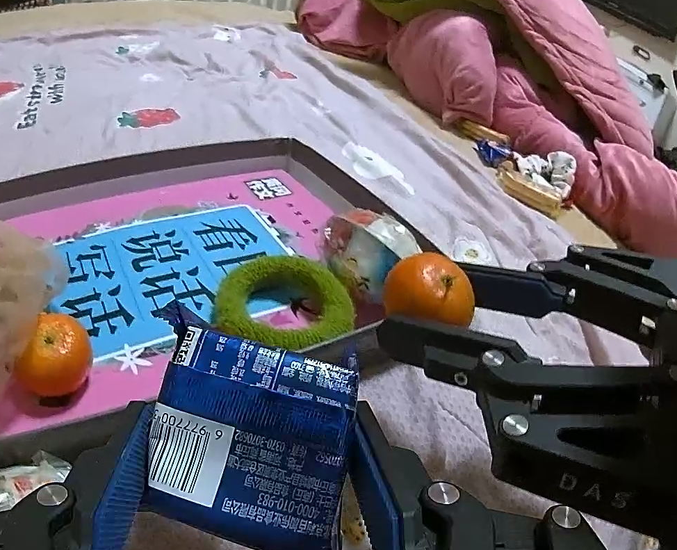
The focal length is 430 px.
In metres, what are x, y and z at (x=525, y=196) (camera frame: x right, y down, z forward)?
(0.238, -0.098, 0.497)

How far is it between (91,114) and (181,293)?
1.056ft

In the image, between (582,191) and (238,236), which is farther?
(582,191)

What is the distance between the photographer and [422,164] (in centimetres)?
48.7

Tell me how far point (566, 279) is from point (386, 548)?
13.3 centimetres

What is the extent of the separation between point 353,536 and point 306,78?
65.0cm

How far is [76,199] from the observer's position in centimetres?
28.3

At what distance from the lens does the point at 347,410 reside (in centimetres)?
10.1

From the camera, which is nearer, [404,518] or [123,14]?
[404,518]

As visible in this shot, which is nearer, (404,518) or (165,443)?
(404,518)

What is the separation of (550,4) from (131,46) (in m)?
0.758

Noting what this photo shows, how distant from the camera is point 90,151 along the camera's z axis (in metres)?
0.352

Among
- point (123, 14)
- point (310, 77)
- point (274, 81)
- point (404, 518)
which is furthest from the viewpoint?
point (123, 14)

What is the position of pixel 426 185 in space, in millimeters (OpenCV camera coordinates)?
(96, -94, 446)

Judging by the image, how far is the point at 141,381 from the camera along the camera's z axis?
0.183 metres

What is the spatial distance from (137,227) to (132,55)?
19.52 inches

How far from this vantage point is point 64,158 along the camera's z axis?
0.333 meters

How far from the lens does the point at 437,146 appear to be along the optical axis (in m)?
0.529

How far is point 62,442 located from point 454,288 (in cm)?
15.9

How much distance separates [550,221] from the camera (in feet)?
1.543

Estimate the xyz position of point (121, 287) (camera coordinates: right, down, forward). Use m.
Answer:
(-0.125, 0.006, 0.227)

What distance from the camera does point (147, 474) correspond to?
9.0 centimetres

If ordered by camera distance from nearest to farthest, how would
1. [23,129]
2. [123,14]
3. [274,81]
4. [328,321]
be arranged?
[328,321] < [23,129] < [274,81] < [123,14]
